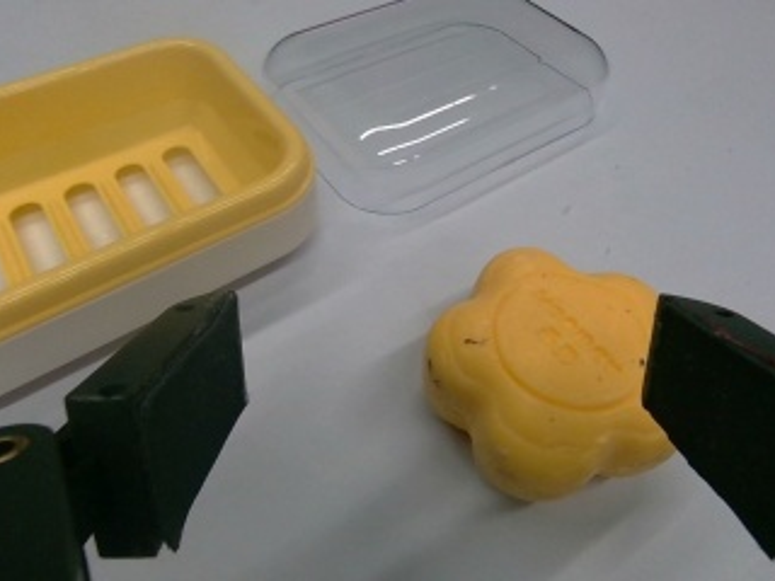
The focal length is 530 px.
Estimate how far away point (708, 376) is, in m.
0.08
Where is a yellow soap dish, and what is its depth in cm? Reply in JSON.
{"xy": [95, 187], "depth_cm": 18.1}
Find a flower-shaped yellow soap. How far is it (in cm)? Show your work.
Pixel: (541, 344)
Endpoints: (530, 250), (557, 493)
Size in the image = √((557 − 530)² + (493 − 250)²) = 244 px
Physical size ≈ 6.1 cm
Depth = focal length × physical size ÷ size in the image = 530 × 6.1 ÷ 244 = 13.2 cm
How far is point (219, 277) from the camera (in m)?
0.15
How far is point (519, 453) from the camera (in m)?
0.11
